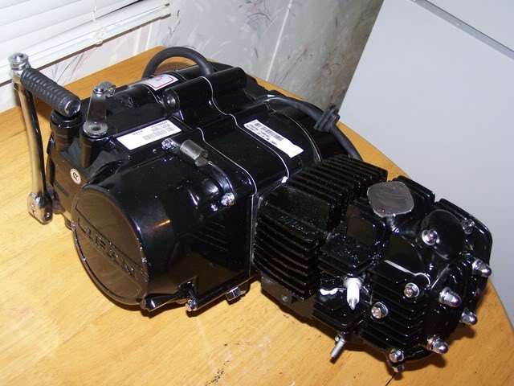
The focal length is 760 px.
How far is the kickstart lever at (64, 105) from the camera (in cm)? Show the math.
Edge pixels: (25, 53), (47, 222)
Real span ≈ 17.0 cm
Span in the image = √((47 − 25)² + (222 − 53)²) = 170 px
Distance = focal length × real span ÷ span in the image = 760 × 17.0 ÷ 170 = 76.0 cm
